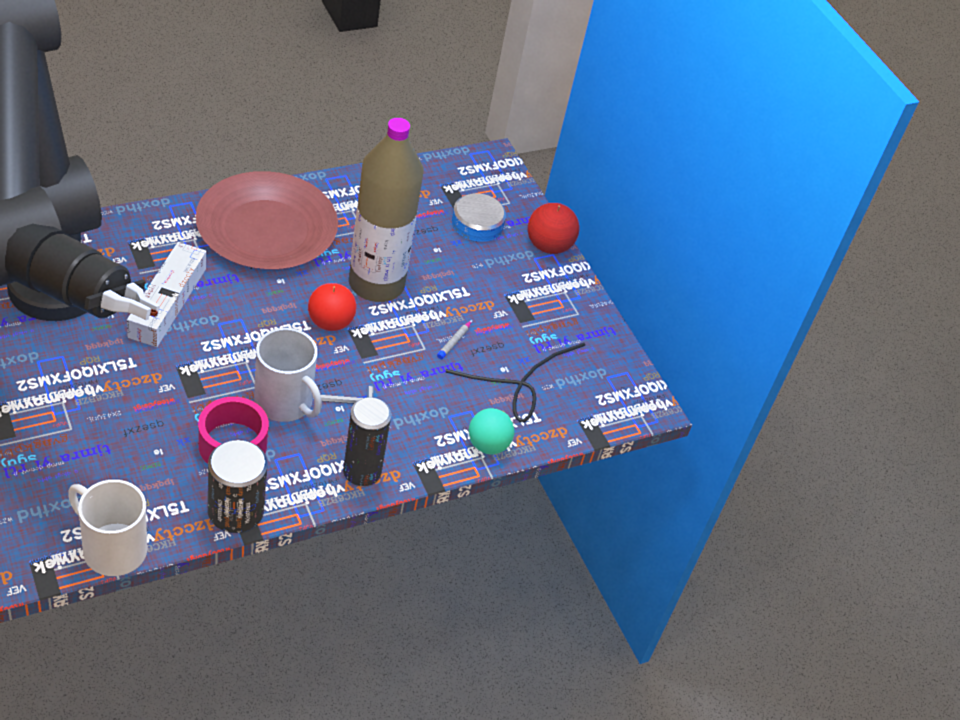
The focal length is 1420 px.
In camera coordinates, the plate seen at (266, 220) has a depth of 7.3 ft.
In camera coordinates, the pen seen at (453, 340) has a depth of 7.0 ft.
Comparing how far point (259, 178) and the ball seen at (491, 431) are from the camera, the nearer is the ball seen at (491, 431).
